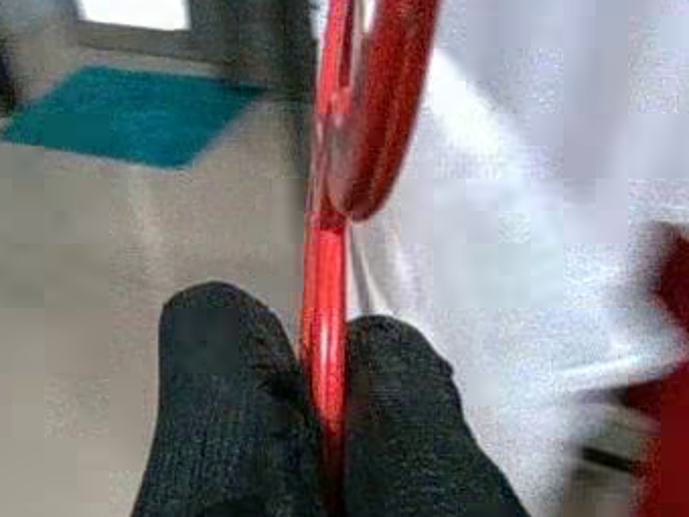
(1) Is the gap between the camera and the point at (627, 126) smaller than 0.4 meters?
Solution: no
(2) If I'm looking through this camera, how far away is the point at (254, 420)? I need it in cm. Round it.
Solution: Estimated at 7 centimeters.
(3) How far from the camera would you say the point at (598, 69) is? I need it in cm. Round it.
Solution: It's 52 centimeters away.
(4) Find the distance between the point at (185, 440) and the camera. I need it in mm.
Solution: 67 millimeters or so.
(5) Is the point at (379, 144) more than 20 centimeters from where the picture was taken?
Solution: no
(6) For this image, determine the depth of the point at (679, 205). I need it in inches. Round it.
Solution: Somewhere near 20 inches.
